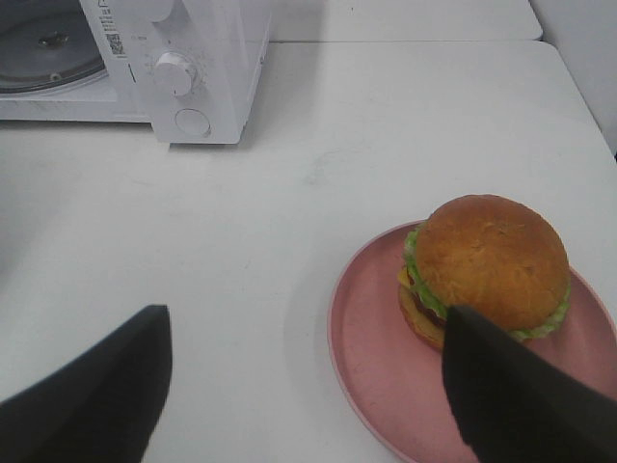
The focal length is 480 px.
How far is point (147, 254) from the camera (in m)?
0.46
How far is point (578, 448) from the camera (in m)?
0.07
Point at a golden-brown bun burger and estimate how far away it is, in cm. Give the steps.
Position in the image: (487, 265)
Edge pixels: (399, 278), (567, 261)
Size in pixels = √((567 − 399)² + (278 − 261)²) = 169 px
Real size ≈ 11.4 cm
Distance = focal length × real size / size in pixels = 480 × 11.4 / 169 = 32.4 cm
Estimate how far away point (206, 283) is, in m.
0.43
